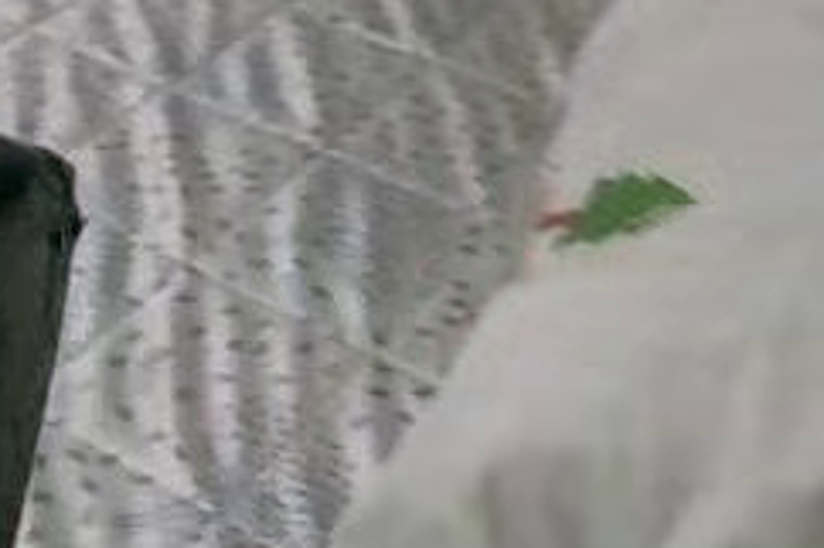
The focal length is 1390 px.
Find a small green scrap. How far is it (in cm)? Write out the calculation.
Position in the image: (624, 205)
Edges: (550, 224), (681, 188)
Size in pixels = √((681 - 550)² + (224 - 188)²) = 136 px
True size ≈ 4.6 cm
Distance from the camera = focal length × true size / size in pixels = 1390 × 4.6 / 136 = 47.0 cm
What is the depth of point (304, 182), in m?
0.625
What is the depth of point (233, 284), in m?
0.573
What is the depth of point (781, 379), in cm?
38.8
